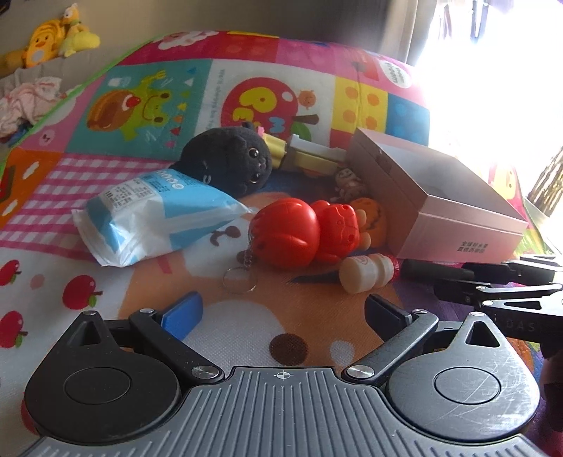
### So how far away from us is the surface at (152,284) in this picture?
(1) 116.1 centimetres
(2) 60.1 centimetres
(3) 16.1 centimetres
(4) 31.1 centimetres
3

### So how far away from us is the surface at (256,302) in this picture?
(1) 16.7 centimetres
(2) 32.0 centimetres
1

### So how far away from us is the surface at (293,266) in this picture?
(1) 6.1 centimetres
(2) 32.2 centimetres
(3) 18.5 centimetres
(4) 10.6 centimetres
3

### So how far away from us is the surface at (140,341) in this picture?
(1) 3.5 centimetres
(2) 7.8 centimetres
2

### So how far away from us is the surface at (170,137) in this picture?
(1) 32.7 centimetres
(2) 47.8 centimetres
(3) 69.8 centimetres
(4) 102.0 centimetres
1

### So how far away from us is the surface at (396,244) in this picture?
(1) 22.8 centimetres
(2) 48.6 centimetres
1

